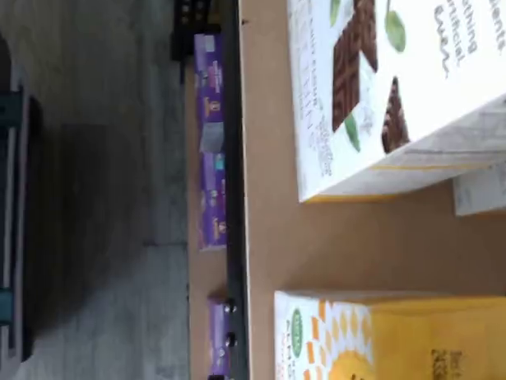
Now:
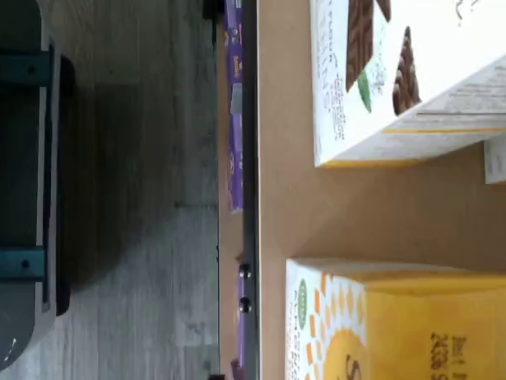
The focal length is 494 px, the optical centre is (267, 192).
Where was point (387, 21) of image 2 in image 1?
[375, 71]
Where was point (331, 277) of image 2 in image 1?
[331, 303]
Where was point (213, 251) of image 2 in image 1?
[183, 291]
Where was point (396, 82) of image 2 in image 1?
[385, 124]
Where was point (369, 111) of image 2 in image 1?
[358, 150]
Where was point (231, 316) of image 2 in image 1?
[202, 358]
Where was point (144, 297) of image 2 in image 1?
[111, 340]
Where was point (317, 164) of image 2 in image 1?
[301, 200]
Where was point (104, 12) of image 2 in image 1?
[72, 54]
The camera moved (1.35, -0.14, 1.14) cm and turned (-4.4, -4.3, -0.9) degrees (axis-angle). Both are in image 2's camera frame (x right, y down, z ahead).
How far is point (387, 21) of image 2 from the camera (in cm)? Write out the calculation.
Same point in image 1: (375, 71)
Lens distortion: small
With the camera's turn undone = (375, 71) rotated by (4.4, 4.3, 0.9) degrees = (420, 29)
Disparity in x = 420 - 387 = 33 px
Pixels from centre = 420 - 267 = 153 px
Depth = (focal length * move right - pixels from centre * move ahead) / disparity = (494 * 1.35 - 153 * 1.14) / 33 = (666.9 - 174.42) / 33 = 492.48 / 33 = 14.9 cm
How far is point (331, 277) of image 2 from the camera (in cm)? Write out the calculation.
Same point in image 1: (331, 303)
Lens distortion: small
With the camera's turn undone = (331, 303) rotated by (4.4, 4.3, 0.9) degrees = (366, 266)
Disparity in x = 366 - 331 = 35 px
Pixels from centre = 366 - 267 = 99 px
Depth = (focal length * move right - pixels from centre * move ahead) / disparity = (494 * 1.35 - 99 * 1.14) / 35 = (666.9 - 112.86) / 35 = 554.04 / 35 = 15.8 cm
